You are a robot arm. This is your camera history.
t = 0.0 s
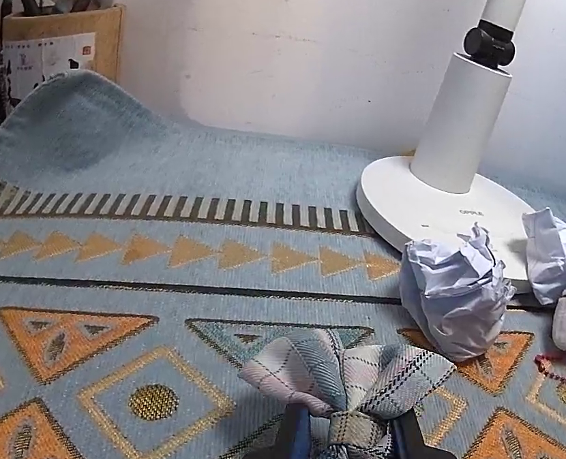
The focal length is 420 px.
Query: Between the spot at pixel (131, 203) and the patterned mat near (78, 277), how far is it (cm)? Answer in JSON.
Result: {"value_cm": 7.1}
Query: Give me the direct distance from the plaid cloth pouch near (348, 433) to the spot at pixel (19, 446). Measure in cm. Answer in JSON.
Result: {"value_cm": 12.1}
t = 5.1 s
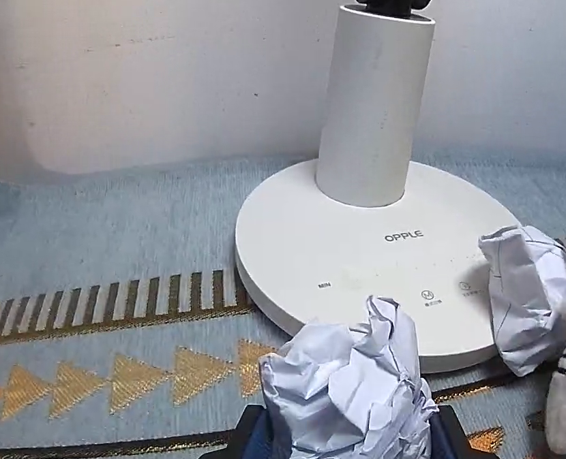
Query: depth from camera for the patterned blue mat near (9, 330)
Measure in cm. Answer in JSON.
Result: {"value_cm": 17.0}
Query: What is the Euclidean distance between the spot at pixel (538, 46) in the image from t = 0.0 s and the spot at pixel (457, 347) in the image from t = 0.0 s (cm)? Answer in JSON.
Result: {"value_cm": 30.6}
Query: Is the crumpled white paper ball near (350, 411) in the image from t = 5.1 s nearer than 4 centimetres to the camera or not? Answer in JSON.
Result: {"value": false}
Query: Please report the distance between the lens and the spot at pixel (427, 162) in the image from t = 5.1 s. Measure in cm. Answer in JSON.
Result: {"value_cm": 29.1}
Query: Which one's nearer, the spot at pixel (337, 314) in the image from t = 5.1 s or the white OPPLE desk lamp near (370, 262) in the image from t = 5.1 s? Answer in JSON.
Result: {"value": "spot at pixel (337, 314) in the image from t = 5.1 s"}
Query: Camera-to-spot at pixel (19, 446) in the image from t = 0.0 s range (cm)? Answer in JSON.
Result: {"value_cm": 11.7}
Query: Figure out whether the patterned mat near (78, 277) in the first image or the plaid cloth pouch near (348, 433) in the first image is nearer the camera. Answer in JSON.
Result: {"value": "plaid cloth pouch"}
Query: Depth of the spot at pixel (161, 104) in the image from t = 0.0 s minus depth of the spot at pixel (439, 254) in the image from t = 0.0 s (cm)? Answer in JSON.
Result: {"value_cm": 15.7}
